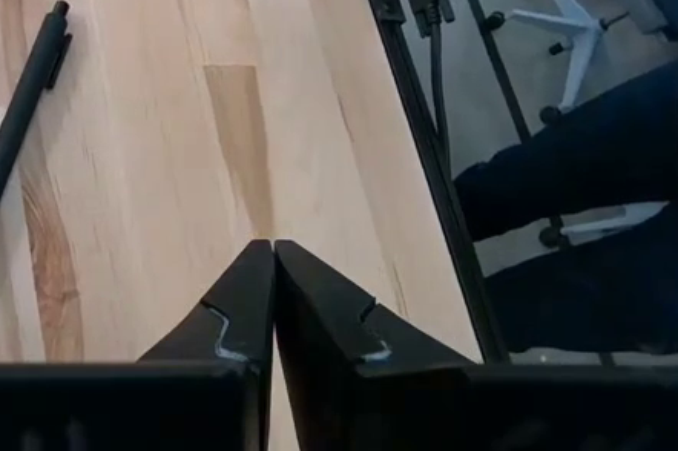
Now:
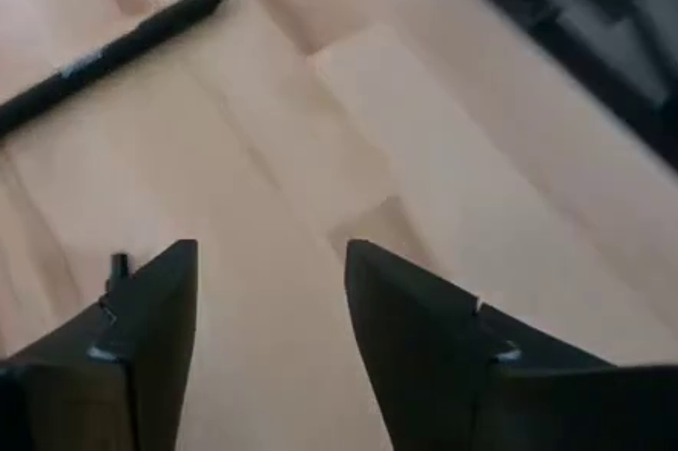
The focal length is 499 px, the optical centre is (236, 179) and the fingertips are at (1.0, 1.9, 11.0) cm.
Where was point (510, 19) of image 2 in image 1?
[371, 8]
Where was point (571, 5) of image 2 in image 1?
[407, 18]
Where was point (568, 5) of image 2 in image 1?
[406, 17]
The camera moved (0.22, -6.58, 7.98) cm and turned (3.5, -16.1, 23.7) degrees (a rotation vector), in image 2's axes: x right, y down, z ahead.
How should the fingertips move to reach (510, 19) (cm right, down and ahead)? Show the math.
In image 1: (371, 8)
Lens distortion: small
With the camera's turn undone = (371, 8) rotated by (-3.5, 16.1, -23.7) degrees = (443, -47)
Shift in x = 443 − 510 = -67 px
Pixels from centre = 443 − 236 = 207 px
Depth = (focal length × move right − pixels from centre × move ahead) / shift = (499 × 0.22 − 207 × 7.98) / (-67) = (109.78 − 1651.86) / (-67) = -1542.08 / (-67) = 23.0 cm
Right of the camera ≈ 12.8 cm
Down from the camera ≈ -7.5 cm
From the fingertips = (right, down, depth) − fingertips = (12.8, -7.5, 23.0) − (1.0, 1.9, 11.0) = (11.8, -9.4, 12.0) cm
Between the fingers? no
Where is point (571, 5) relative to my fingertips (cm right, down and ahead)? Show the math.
In image 1: (407, 18)
Lens distortion: small
With the camera's turn undone = (407, 18) rotated by (-3.5, 16.1, -23.7) degrees = (487, -58)
Shift in x = 487 − 571 = -84 px
Pixels from centre = 487 − 236 = 251 px
Depth = (focal length × move right − pixels from centre × move ahead) / shift = (499 × 0.22 − 251 × 7.98) / (-84) = (109.78 − 2002.98) / (-84) = -1893.2 / (-84) = 22.5 cm
Right of the camera ≈ 15.3 cm
Down from the camera ≈ -8.0 cm
From the fingertips = (right, down, depth) − fingertips = (15.3, -8.0, 22.5) − (1.0, 1.9, 11.0) = (14.3, -9.9, 11.5) cm
Between the fingers? no
